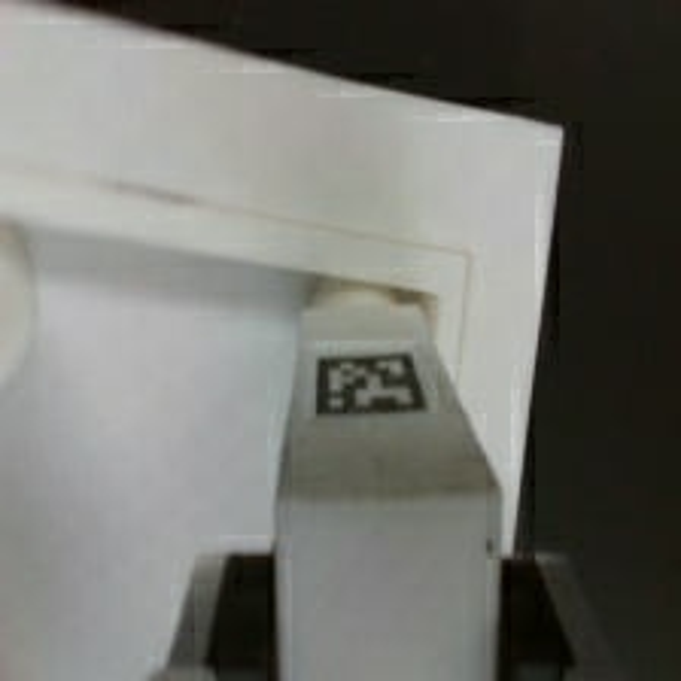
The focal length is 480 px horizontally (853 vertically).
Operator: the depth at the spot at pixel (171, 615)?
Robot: 168mm
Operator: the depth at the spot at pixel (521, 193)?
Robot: 125mm
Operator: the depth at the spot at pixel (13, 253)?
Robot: 139mm
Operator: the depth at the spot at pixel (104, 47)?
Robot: 112mm
